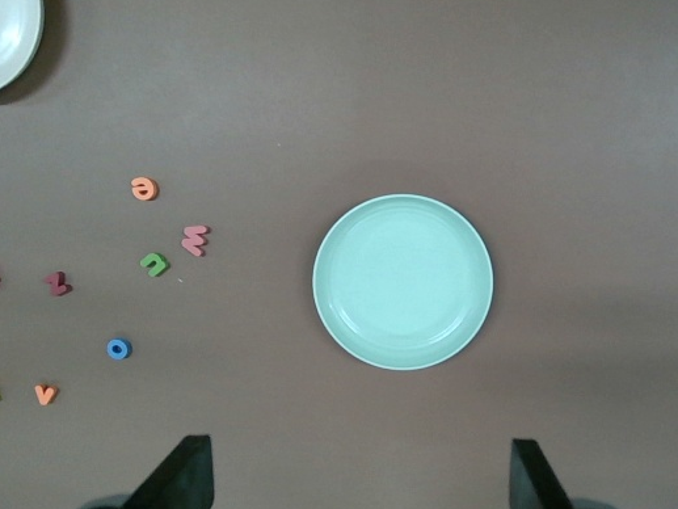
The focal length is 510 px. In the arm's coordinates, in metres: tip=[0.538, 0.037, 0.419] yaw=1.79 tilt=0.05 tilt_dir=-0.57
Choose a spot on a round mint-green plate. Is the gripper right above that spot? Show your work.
Round mint-green plate: at (403, 266)
Going straight down, the gripper lands at: (400, 261)
Gap right in the picture ≈ 0.003 m
Gap up in the picture ≈ -0.006 m
Picture right, in the arm's axes = (cos(yaw), sin(yaw)) = (cos(1.79), sin(1.79)) = (-0.217, 0.976)
Picture up, in the arm's axes = (-sin(yaw), cos(yaw)) = (-0.976, -0.217)
Move = gap right × picture right + gap up × picture up = 0.003 × (-0.217, 0.976) + (-0.006) × (-0.976, -0.217) = (0.005, 0.004) m
Target = tip + move = (0.538, 0.037) + (0.005, 0.004) = (0.543, 0.041) m
Length of the move = √(0.005² + 0.004²) = 0.006 m
Lined up (within 0.02 m)? 0.006 < 0.02, so yes
